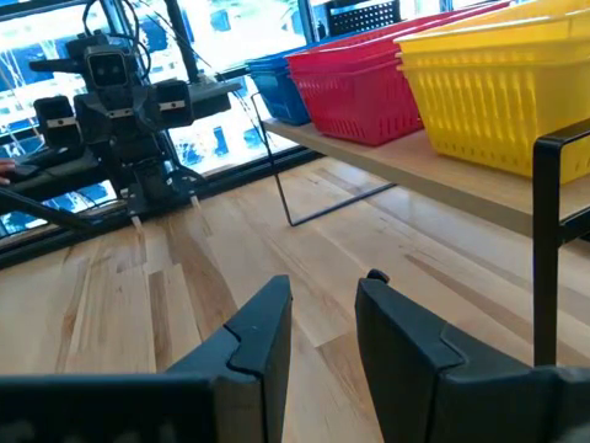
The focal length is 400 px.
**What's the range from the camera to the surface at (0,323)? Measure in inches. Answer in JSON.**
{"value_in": 19.2}

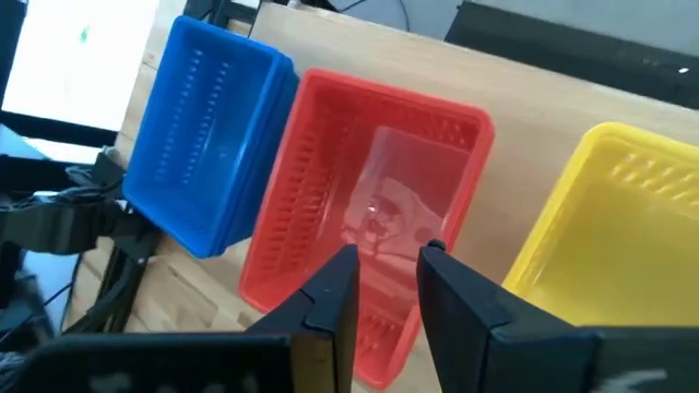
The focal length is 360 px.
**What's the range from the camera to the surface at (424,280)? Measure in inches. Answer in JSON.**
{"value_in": 3.7}

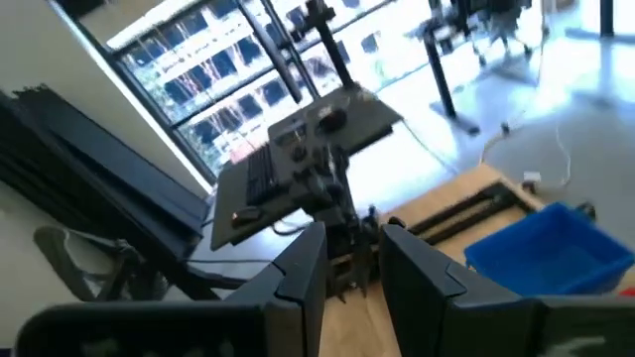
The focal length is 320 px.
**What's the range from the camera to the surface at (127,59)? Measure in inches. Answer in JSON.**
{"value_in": 136.6}

